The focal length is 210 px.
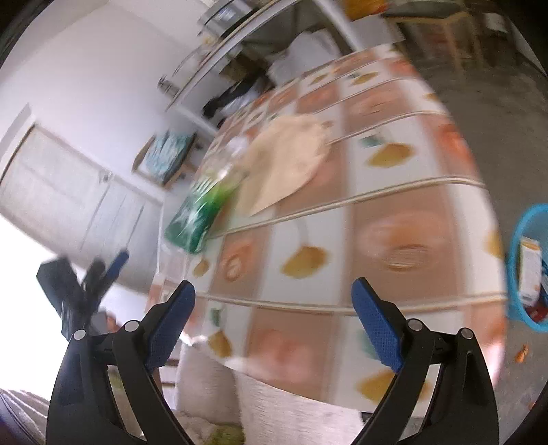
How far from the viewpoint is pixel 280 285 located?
0.198m

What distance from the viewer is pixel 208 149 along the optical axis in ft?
2.129

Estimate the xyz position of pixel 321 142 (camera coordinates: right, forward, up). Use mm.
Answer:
(66, 257, 111)

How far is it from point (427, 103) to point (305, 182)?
7.43 inches

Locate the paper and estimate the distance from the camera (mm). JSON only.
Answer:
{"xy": [284, 164], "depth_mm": 246}

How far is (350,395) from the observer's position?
0.349 feet

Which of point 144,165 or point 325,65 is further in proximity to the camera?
point 144,165

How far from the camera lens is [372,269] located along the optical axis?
145 mm

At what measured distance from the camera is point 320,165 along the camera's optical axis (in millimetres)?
240

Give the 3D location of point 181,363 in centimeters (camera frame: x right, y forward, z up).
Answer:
(-15.4, 27.8, -23.2)

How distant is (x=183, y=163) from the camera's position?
134.5 cm

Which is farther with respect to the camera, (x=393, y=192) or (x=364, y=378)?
(x=393, y=192)

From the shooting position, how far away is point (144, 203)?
1.667 metres

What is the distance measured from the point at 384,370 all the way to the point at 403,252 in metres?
0.086

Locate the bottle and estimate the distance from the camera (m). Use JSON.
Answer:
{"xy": [202, 205], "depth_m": 0.322}

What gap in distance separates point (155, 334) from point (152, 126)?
2039 millimetres

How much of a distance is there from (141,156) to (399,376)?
187.5 cm

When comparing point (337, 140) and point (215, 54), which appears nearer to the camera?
point (337, 140)

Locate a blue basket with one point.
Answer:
[524, 267]

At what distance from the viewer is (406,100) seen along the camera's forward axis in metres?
0.186
